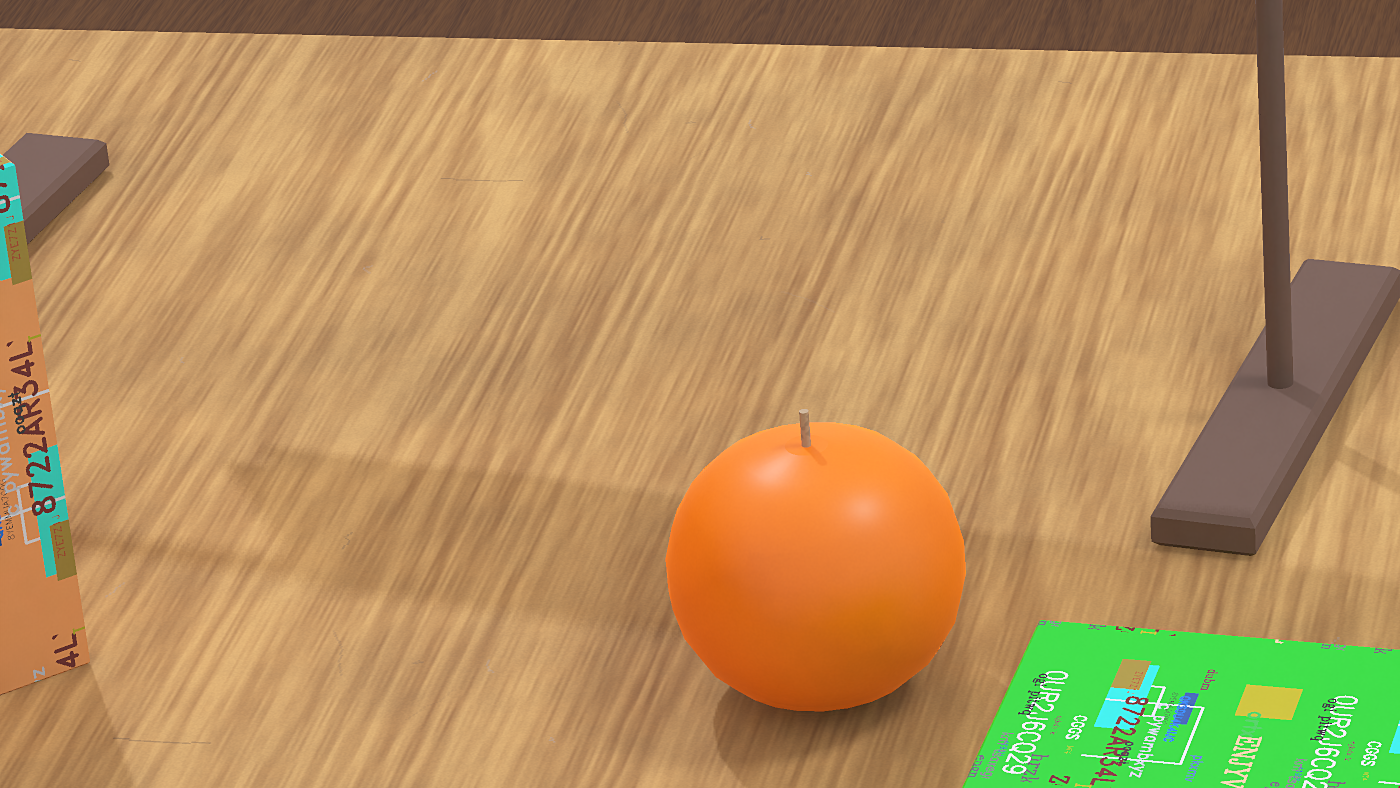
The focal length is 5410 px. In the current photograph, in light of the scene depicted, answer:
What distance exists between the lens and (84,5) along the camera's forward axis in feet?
13.383

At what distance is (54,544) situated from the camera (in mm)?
1469

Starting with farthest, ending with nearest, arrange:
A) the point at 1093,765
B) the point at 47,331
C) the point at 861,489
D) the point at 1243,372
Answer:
the point at 47,331 > the point at 1243,372 > the point at 861,489 > the point at 1093,765

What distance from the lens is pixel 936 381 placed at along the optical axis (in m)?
1.598

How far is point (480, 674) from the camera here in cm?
146.9

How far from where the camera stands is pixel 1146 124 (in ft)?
5.717

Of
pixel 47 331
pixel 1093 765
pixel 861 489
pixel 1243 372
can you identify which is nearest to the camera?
pixel 1093 765

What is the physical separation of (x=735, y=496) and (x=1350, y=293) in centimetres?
27.3

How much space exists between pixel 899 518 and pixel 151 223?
16.20 inches

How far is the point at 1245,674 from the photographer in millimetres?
1338

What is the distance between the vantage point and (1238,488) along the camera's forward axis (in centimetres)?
150.3

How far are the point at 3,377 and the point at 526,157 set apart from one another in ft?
1.145

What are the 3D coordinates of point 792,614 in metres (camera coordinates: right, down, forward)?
(0.024, 0.057, 1.396)

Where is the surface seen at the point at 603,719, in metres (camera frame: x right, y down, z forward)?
(-0.026, 0.087, 1.443)

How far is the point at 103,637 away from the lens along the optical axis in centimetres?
150.2

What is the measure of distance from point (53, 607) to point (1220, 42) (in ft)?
8.096

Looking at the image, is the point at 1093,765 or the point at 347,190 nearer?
the point at 1093,765

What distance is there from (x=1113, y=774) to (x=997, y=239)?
40.1 centimetres

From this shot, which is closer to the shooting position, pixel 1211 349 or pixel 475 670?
pixel 475 670

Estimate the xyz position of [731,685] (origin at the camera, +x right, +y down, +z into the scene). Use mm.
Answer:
(8, 77, 1424)

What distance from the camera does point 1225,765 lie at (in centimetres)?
130.2

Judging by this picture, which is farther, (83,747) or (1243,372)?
(1243,372)

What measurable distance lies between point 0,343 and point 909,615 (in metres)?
0.253
